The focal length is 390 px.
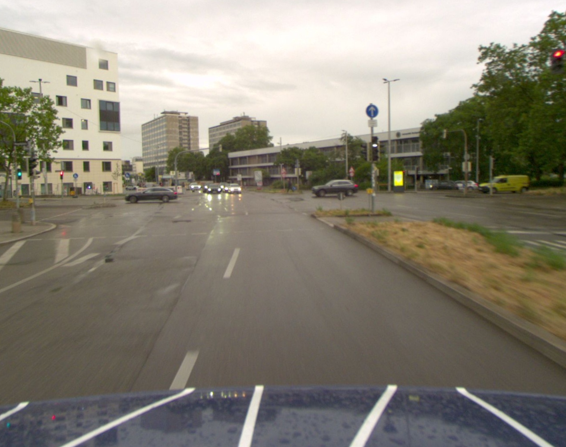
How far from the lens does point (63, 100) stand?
220ft

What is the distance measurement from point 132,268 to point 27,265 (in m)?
2.77

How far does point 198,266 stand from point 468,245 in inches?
244

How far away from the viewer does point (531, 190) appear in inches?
1647

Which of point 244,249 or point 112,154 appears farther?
point 112,154

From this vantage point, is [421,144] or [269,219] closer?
[269,219]

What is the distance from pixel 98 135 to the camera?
68.3 metres

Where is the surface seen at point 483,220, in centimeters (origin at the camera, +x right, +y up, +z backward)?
(837, 21, -1721)

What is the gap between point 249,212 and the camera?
23.2 m

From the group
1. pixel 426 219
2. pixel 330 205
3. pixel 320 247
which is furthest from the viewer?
pixel 330 205

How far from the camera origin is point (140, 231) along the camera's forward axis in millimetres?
14838

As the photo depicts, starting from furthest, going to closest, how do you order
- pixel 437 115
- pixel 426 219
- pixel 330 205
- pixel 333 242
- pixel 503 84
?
1. pixel 437 115
2. pixel 503 84
3. pixel 330 205
4. pixel 426 219
5. pixel 333 242

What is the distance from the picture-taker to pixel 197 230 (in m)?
14.6

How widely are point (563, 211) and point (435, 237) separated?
16.2 meters

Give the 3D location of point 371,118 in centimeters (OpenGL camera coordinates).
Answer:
(379, 460, -1708)

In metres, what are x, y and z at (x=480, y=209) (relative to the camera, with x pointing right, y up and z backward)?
(11.54, 0.91, -23.97)

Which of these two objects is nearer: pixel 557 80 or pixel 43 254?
pixel 43 254

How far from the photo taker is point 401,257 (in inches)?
318

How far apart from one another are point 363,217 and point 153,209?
15829mm

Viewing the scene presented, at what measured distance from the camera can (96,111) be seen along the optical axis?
67633 millimetres

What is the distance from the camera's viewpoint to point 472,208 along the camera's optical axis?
25038 mm

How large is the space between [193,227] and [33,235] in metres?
5.80

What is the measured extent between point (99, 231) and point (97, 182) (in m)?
60.4
